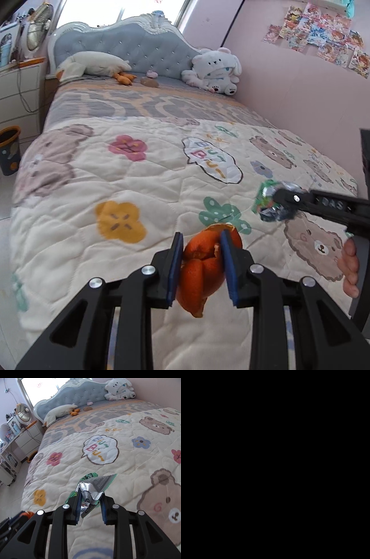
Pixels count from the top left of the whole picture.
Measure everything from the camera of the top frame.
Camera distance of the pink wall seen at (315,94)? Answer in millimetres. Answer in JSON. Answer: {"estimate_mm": 1141}
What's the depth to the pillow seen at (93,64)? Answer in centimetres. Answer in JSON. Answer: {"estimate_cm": 100.2}
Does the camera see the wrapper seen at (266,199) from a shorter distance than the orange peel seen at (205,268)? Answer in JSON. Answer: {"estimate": false}
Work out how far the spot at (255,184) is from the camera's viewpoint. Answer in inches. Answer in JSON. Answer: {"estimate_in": 15.7}
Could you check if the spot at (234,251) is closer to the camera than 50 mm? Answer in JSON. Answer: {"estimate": false}
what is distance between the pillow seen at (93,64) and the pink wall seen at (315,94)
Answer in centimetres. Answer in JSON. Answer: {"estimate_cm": 194.9}
